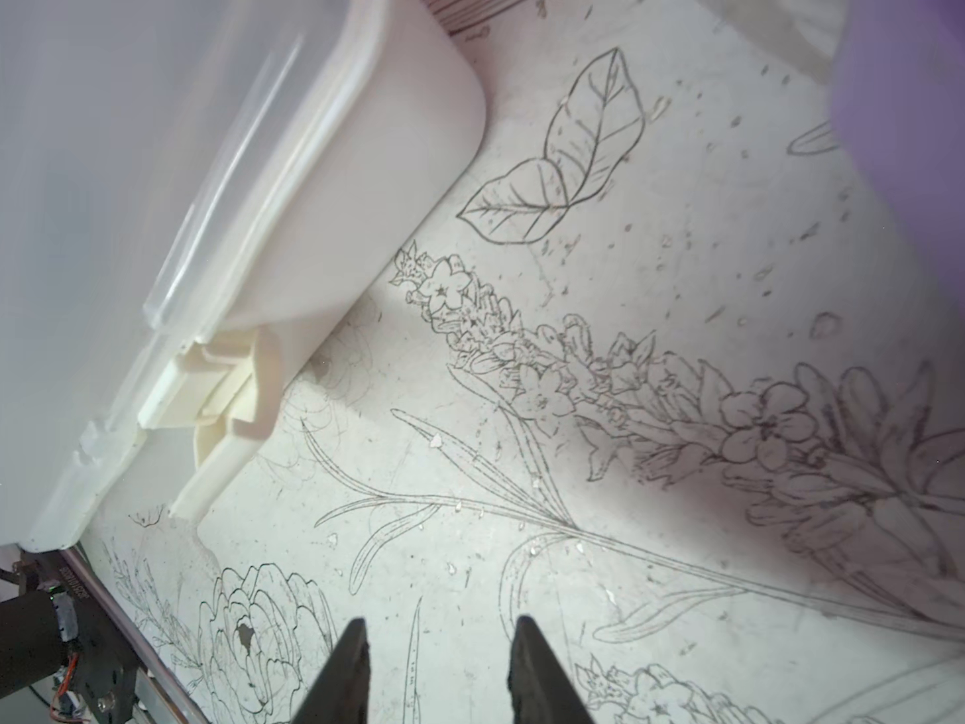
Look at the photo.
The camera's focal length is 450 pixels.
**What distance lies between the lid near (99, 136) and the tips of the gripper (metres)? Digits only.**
0.118

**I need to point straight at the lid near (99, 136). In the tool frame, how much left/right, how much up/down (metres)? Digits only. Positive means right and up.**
[-0.068, 0.090]

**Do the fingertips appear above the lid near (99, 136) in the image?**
no

